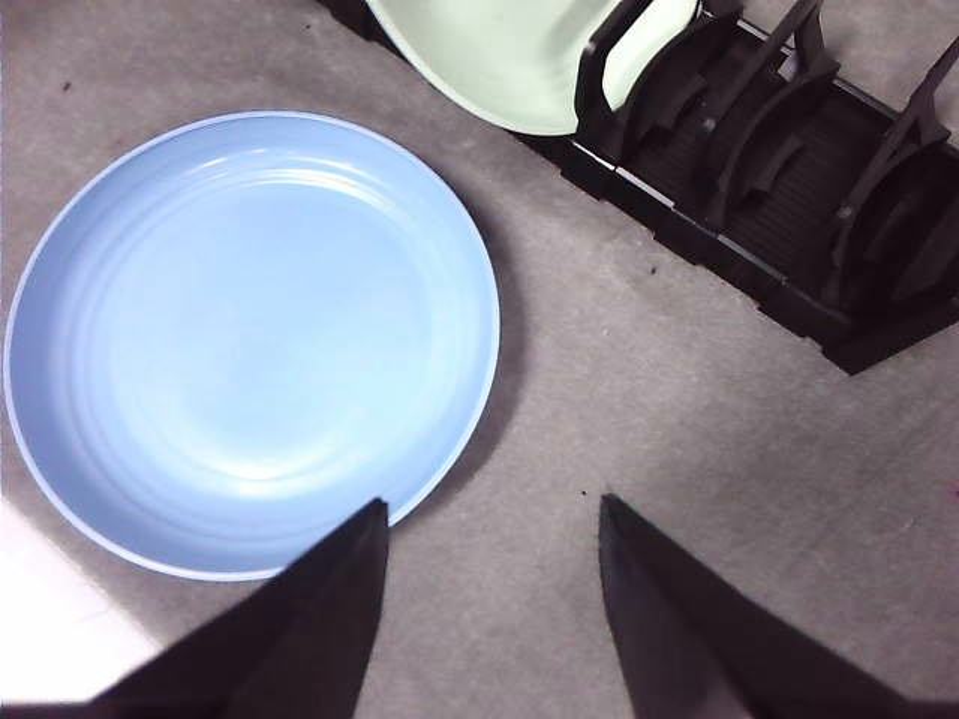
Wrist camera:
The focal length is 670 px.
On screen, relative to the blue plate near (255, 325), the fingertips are lower.
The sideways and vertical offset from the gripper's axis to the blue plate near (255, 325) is 10.5 cm to the left and 2.3 cm down.
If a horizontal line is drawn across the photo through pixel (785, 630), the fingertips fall above it.
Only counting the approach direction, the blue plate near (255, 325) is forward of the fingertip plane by 18.0 cm.
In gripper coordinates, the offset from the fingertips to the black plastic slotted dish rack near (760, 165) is 12.3 cm to the right, 4.2 cm up and 21.8 cm forward.
